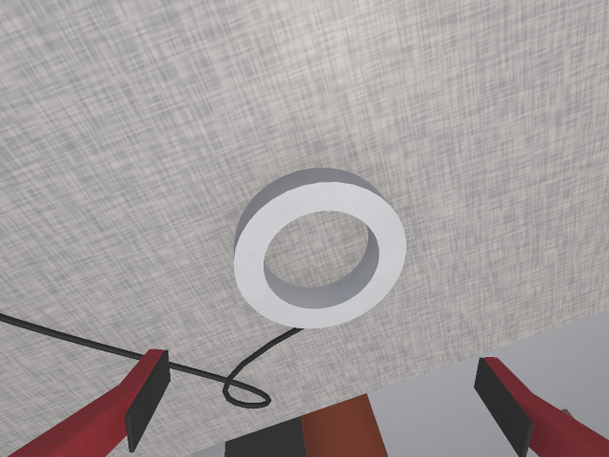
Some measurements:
[request] Checking: how far is pixel (489, 21) from my camera right now, in cm? No need to be exact.
[reply] 20 cm.
[request] Can you estimate how far pixel (594, 134) is from pixel (129, 206), in cm? No need to be exact.
[reply] 31 cm.
[request] What's the range from the camera to pixel (268, 109), in cm? No need to be exact.
[reply] 21 cm.
[request] Length of the straight line joining pixel (489, 21) and pixel (388, 149), in cm? No need to be exact.
[reply] 9 cm.
